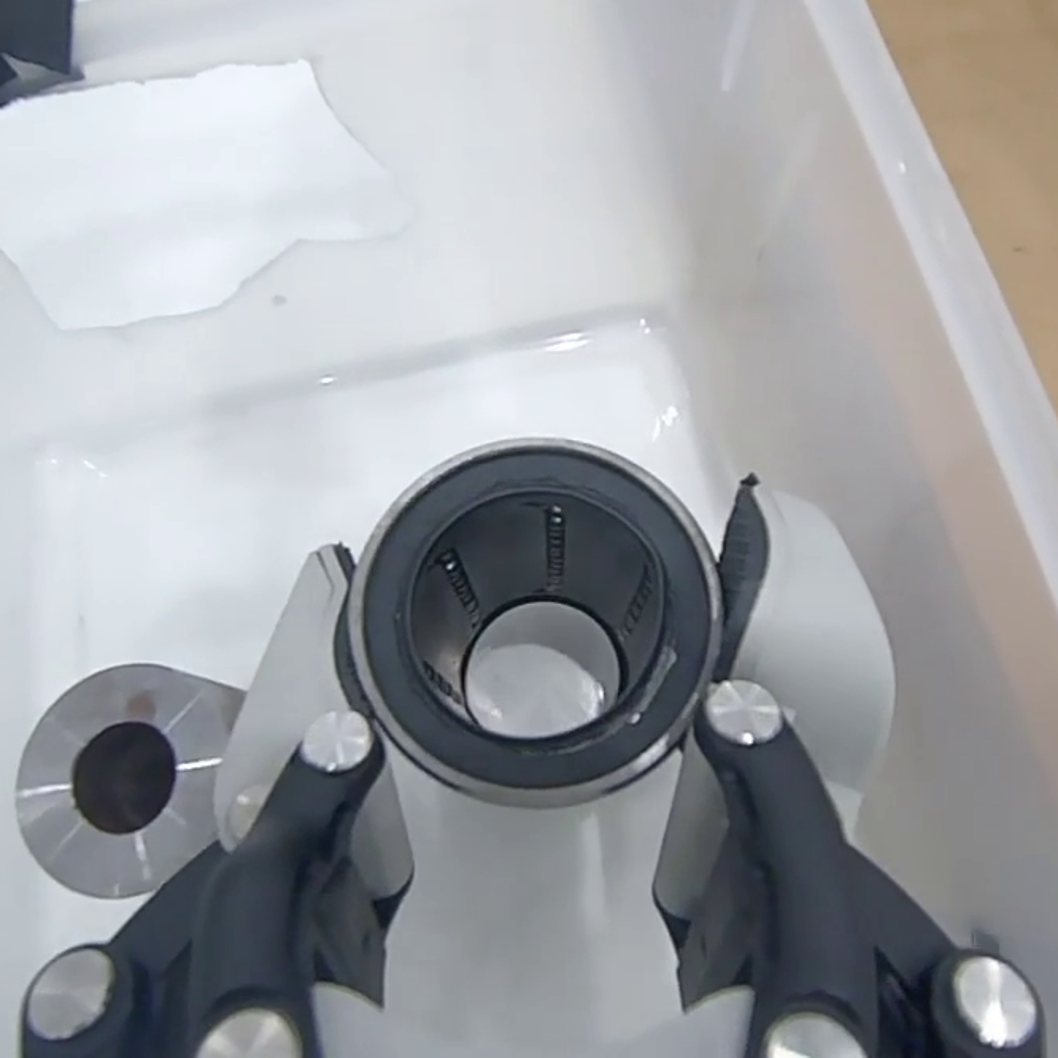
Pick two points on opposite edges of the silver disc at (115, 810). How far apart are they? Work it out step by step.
Physical size ≈ 3.8 cm
Edges: (98, 896), (145, 664)
Apparent size = sqrt((145 - 98)^2 + (896 - 664)^2) = 237 px
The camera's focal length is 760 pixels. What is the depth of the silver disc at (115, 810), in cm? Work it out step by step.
Distance from the camera = focal length * physical size / apparent size = 760 * 3.8 / 237 = 12.2 cm
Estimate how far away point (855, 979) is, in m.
0.063
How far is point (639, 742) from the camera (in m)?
0.099
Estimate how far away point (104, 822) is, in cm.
12.5
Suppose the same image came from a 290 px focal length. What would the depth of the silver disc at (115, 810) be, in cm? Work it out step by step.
Distance from the camera = focal length * physical size / apparent size = 290 * 3.8 / 237 = 4.6 cm
